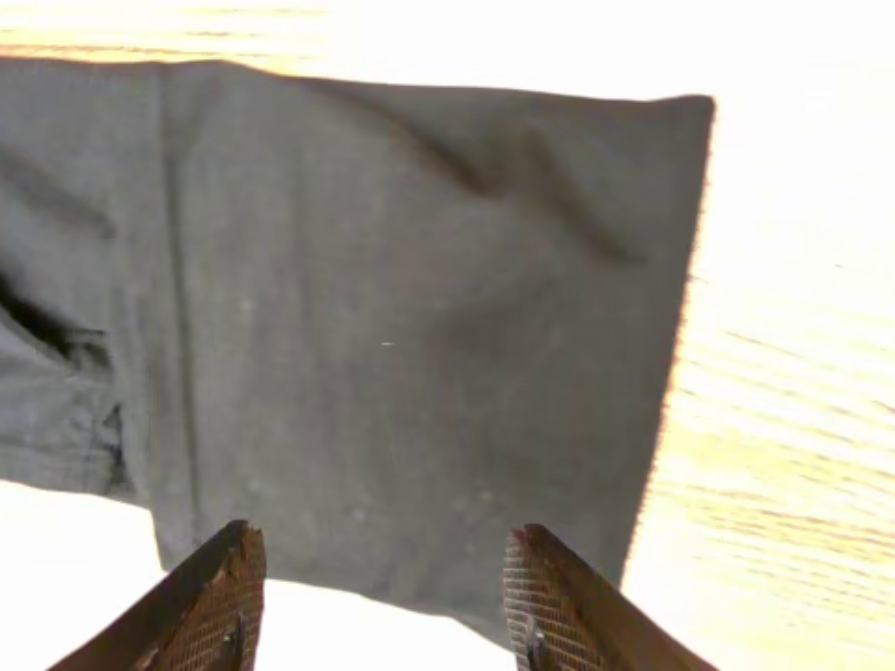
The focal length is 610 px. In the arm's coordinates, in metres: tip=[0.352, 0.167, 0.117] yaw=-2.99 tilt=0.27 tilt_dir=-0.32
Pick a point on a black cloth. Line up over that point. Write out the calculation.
Black cloth: at (220, 291)
Where the gripper would land: (469, 335)
Offset right in the picture ≈ -0.092 m
Offset up in the picture ≈ 0.009 m
Picture right, in the arm's axes = (cos(yaw), sin(yaw)) = (cos(-2.99), sin(-2.99)) = (-0.989, -0.151)
Picture up, in the arm's axes = (-sin(yaw), cos(yaw)) = (0.151, -0.989)
Move = offset right · picture right + offset up · picture up = -0.092 · (-0.989, -0.151) + 0.009 · (0.151, -0.989) = (0.092, 0.005) m
New position = tip + move = (0.352, 0.167) + (0.092, 0.005) = (0.444, 0.172) m
Length of the move = √(0.092² + 0.005²) = 0.092 m
Lined up before moving (within 0.02 m)? 0.092 ≥ 0.02, so no
